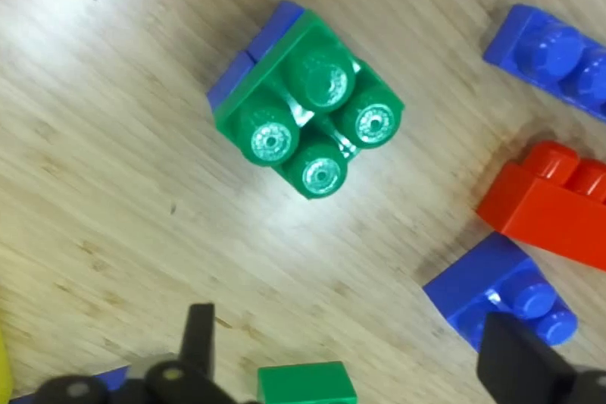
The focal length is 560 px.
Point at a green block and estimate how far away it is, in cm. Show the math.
Location: (311, 109)
Edge pixels: (259, 165), (361, 61)
Apparent size = √((361 − 259)² + (165 − 61)²) = 146 px
Real size ≈ 6.1 cm
Distance = focal length × real size ÷ apparent size = 560 × 6.1 ÷ 146 = 23.4 cm
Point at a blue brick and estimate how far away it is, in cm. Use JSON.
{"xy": [493, 282], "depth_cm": 35.3}
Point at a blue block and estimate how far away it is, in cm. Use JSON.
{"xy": [541, 48], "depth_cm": 28.0}
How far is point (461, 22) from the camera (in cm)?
30.1
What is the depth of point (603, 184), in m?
0.333
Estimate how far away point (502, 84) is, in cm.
32.2
